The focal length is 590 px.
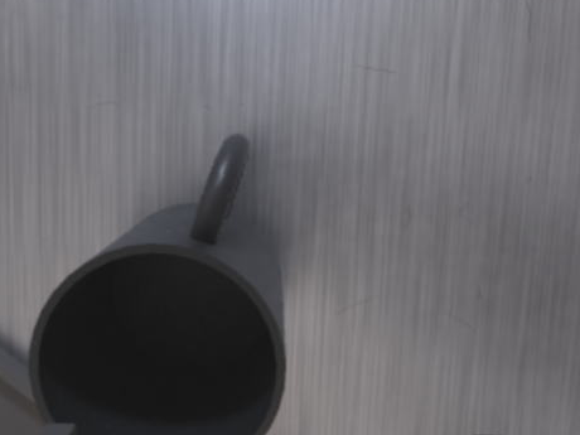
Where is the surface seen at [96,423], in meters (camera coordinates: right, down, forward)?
(-0.068, 0.072, 0.209)

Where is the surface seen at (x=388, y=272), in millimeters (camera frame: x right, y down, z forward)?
(46, 26, 278)

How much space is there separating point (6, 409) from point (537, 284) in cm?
25.8

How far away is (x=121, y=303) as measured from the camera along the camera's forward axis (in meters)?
0.273

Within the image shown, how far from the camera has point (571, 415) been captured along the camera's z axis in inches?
11.50

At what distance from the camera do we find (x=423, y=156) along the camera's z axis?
0.270 m

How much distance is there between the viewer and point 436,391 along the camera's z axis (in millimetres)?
288

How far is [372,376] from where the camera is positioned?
0.940 feet

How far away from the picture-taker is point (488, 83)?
265 mm

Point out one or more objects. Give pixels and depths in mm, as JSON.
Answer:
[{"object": "mug", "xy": [168, 342], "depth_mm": 277}]

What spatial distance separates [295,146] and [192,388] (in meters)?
0.116

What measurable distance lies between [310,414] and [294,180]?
0.373 ft

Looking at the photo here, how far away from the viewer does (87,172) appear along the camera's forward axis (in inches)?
10.52

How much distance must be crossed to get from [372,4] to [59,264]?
18.6 cm

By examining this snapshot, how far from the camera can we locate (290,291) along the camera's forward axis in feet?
0.914
